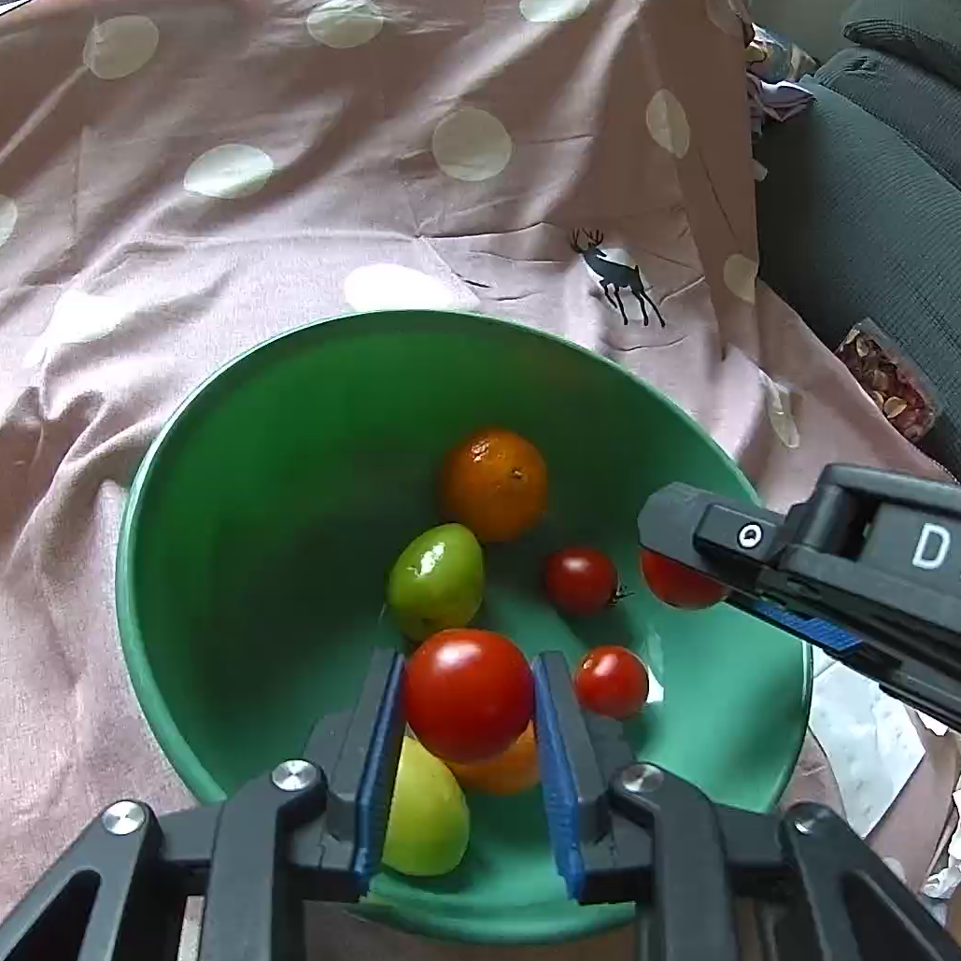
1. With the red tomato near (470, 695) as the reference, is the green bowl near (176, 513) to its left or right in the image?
left
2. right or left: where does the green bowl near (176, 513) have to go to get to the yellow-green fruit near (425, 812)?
right
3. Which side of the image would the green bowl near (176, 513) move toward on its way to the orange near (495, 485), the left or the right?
right
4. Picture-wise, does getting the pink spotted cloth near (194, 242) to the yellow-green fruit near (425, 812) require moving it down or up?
down
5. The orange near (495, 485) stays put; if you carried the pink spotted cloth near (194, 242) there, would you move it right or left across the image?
right
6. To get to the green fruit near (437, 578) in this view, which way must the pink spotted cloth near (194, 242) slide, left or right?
right
